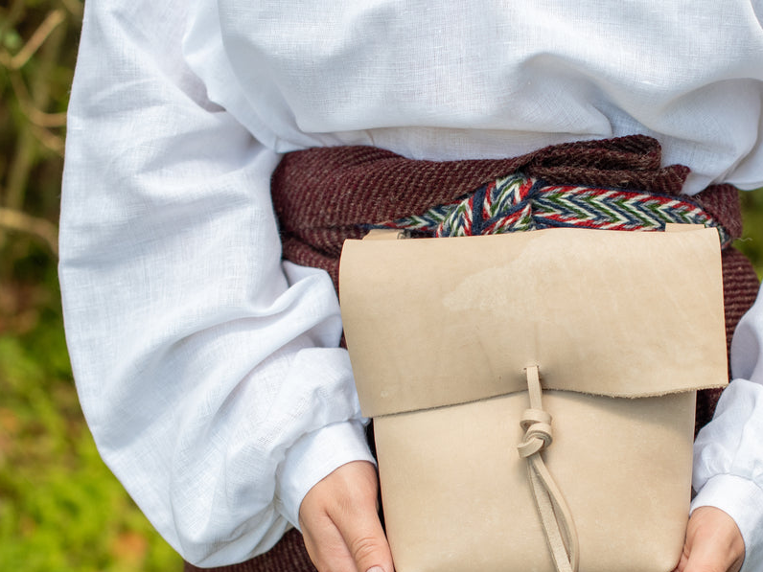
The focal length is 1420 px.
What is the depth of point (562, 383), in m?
0.75
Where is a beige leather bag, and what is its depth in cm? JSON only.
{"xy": [535, 403], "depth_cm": 74.1}
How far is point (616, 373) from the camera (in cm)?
74.9
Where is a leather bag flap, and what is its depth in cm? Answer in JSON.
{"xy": [531, 313], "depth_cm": 74.1}
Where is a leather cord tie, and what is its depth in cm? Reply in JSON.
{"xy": [557, 528], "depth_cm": 74.3}
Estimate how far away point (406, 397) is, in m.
0.76
